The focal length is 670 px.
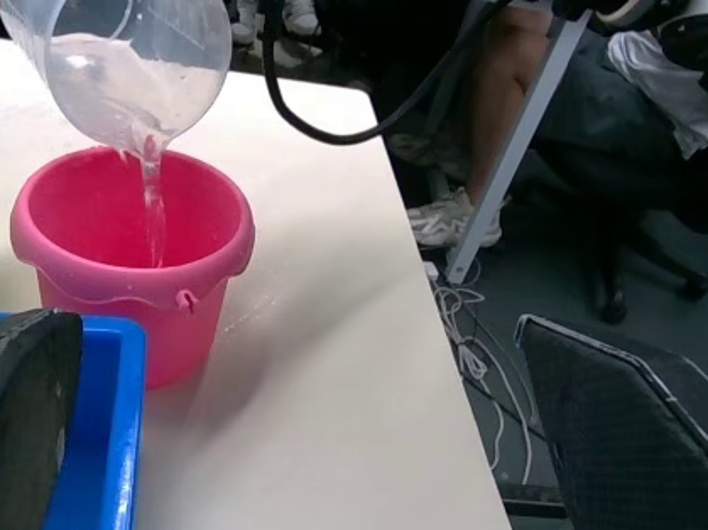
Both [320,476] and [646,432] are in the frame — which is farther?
[320,476]

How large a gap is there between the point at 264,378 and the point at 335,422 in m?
0.046

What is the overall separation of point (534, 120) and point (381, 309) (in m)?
0.825

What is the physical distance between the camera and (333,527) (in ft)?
0.975

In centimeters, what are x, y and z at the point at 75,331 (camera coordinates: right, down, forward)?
(-3.9, 0.9, 8.9)

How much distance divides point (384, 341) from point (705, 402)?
0.339 metres

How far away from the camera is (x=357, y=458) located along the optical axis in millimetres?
332

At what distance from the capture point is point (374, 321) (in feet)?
1.376

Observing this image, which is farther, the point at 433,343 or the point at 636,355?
the point at 433,343

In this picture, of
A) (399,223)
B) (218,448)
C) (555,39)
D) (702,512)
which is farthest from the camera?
(555,39)

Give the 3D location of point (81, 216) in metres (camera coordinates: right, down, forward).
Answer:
(-0.135, -0.024, 0.317)

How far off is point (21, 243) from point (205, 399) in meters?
0.123

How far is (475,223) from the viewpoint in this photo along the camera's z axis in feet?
4.293

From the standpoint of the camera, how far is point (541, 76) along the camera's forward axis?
43.54 inches

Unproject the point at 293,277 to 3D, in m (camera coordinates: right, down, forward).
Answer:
(-0.041, 0.009, 0.436)

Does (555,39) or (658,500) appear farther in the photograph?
(555,39)

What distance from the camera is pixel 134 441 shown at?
0.682ft

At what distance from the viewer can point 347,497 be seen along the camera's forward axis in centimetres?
31.2

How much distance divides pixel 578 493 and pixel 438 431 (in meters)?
0.282

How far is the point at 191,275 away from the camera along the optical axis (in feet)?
0.918

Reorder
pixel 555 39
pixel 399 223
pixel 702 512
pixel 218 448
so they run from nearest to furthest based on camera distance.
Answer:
pixel 702 512
pixel 218 448
pixel 399 223
pixel 555 39

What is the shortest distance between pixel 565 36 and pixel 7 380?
1128 millimetres

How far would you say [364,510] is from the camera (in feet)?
1.013
